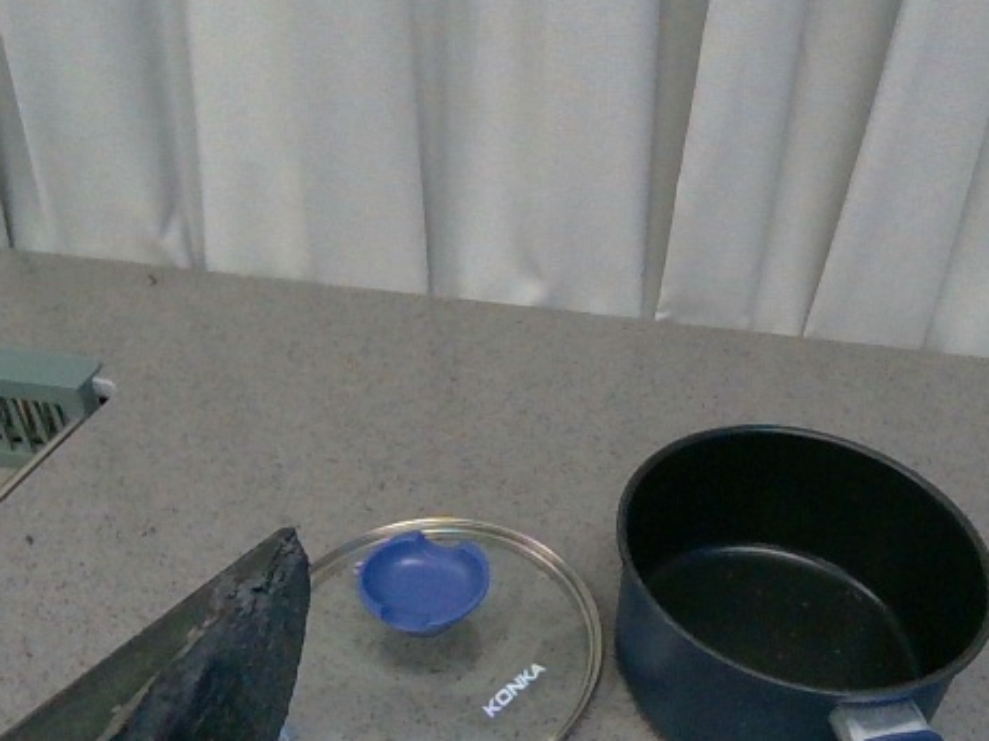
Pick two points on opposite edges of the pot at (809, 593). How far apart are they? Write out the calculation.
True size ≈ 14.6 cm
Edges: (650, 720), (984, 645)
Size in the image = √((984 - 650)² + (720 - 645)²) = 342 px
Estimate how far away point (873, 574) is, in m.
0.460
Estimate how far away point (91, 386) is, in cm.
61.4
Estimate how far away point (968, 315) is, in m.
0.700
